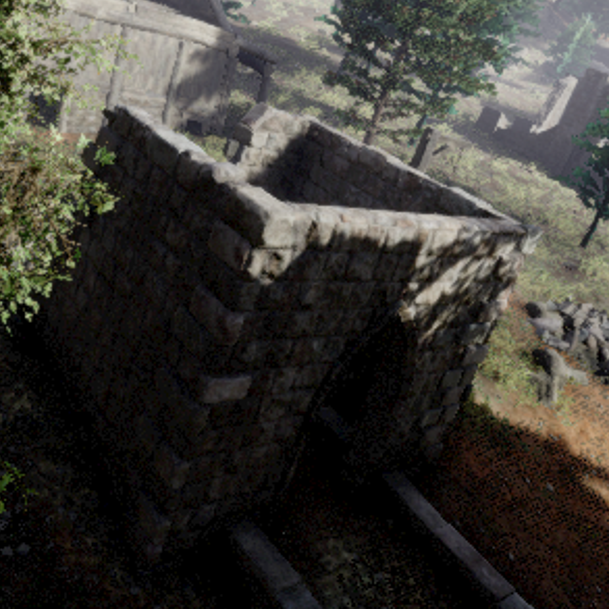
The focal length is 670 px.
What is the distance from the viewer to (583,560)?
13.3m

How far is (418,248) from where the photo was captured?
30.9 ft

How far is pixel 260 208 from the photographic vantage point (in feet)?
23.9

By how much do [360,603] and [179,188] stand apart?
249 inches

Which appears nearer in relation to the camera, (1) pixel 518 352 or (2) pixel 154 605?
(2) pixel 154 605

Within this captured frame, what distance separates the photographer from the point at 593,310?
23151mm

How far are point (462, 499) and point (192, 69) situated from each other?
18.1 m

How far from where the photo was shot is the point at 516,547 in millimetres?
12570

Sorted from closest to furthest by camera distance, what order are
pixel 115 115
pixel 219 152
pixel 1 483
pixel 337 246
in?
pixel 1 483 → pixel 337 246 → pixel 115 115 → pixel 219 152

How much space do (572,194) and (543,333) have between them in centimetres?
1893

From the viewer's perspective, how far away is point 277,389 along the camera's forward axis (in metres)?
9.02

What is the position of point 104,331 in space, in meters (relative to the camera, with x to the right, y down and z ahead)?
(-3.00, 0.34, 9.93)

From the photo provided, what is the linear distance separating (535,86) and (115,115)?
208 feet

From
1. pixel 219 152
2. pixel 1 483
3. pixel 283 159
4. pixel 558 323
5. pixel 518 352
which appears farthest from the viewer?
pixel 219 152

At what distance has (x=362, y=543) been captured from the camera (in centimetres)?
1126

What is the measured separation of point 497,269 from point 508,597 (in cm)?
465

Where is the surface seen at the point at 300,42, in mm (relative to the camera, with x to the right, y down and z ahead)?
(-367, -20617, 49410)

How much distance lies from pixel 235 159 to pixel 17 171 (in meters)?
10.7

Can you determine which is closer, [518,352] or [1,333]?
[1,333]

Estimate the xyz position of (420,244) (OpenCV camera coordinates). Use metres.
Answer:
(1.57, -0.91, 9.39)

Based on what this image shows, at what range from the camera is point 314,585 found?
10.4m

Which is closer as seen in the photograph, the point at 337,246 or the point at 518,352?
the point at 337,246

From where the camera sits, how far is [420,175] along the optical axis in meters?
12.6
